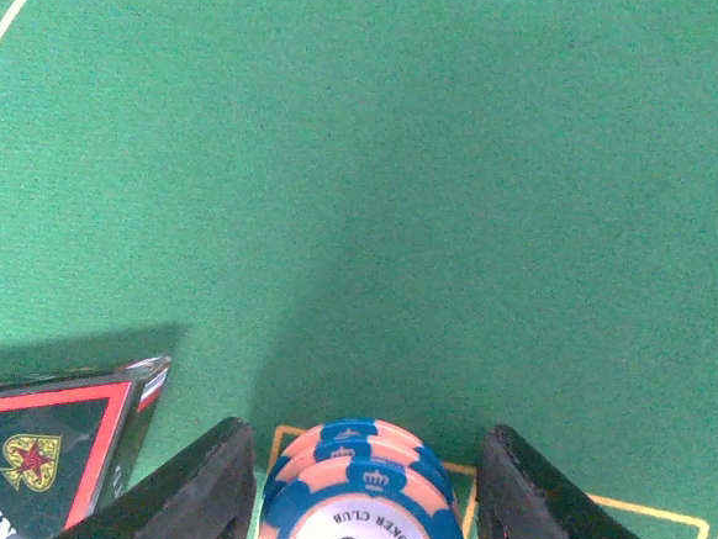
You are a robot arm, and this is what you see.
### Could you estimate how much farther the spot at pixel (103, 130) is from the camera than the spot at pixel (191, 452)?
0.028 m

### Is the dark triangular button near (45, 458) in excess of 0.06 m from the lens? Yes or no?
yes

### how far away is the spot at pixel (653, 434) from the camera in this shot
0.092 m

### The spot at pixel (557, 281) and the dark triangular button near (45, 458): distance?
0.106 m

